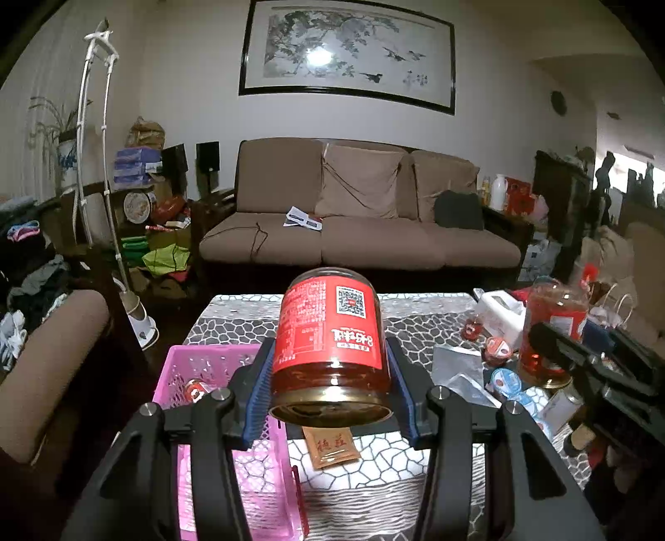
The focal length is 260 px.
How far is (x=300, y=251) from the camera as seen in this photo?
114.7 centimetres

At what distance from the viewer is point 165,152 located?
133.4 cm

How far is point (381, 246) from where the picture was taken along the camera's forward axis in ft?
3.91

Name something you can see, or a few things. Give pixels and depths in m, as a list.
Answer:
- pink basket (216, 366): 0.390 m
- red jar (330, 332): 0.097 m

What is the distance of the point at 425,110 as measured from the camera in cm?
148.5

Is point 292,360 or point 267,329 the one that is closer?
point 292,360

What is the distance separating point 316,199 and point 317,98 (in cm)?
81.1

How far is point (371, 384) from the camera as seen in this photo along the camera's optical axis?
8.9 cm

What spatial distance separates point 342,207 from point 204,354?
1312mm

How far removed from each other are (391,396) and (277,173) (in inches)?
62.38

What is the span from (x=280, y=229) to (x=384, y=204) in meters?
0.74

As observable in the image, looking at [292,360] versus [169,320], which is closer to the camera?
[292,360]

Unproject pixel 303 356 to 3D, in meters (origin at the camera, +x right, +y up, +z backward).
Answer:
(-0.010, -0.028, -0.092)

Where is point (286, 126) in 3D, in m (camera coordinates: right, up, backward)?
(-0.323, 1.088, -1.575)

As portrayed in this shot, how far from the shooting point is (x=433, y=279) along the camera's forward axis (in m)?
1.27

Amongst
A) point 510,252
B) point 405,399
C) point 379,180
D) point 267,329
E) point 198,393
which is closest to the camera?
point 405,399

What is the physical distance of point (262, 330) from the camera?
56.7 cm

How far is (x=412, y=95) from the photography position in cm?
147.3
